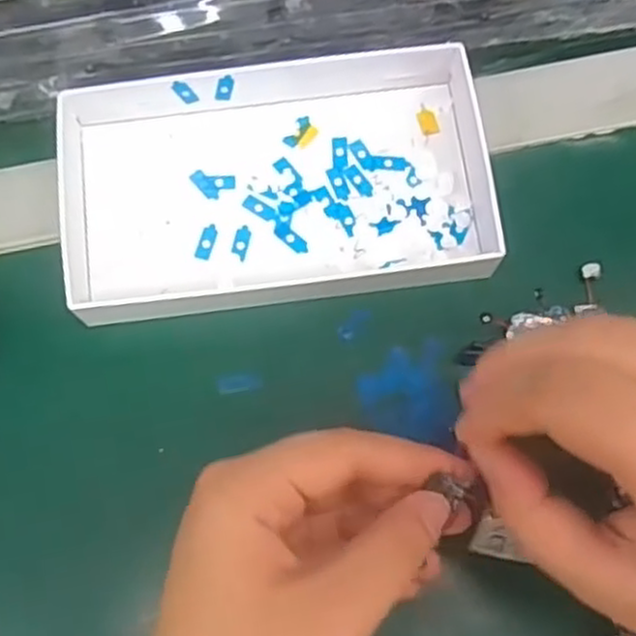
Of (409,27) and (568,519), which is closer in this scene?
(568,519)

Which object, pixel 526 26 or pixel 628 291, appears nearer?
pixel 628 291

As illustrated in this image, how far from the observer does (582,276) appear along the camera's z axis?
32.0cm

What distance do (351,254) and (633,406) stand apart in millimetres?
160

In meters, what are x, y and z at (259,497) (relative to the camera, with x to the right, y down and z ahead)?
(-0.017, 0.052, 0.217)

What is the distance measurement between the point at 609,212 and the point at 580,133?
0.040 meters

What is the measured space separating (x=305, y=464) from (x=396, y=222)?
0.140 metres

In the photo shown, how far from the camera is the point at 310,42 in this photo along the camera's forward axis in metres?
0.344

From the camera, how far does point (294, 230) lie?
329 mm

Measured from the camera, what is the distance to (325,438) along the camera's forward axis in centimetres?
23.1

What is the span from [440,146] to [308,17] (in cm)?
8.0

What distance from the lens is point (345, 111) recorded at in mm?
344

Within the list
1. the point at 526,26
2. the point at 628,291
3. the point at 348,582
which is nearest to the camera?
the point at 348,582

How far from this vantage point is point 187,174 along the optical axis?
337 mm

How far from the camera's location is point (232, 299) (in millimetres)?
321

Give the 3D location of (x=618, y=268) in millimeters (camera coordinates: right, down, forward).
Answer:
(126, -21, 321)

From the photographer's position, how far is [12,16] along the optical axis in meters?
0.304

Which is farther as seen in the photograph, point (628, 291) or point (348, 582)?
point (628, 291)

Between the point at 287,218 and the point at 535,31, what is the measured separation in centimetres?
14.7

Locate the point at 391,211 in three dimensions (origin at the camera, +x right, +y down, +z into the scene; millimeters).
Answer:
(32, -46, 331)

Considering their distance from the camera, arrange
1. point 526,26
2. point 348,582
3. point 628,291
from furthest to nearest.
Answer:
point 526,26 → point 628,291 → point 348,582

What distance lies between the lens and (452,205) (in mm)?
331
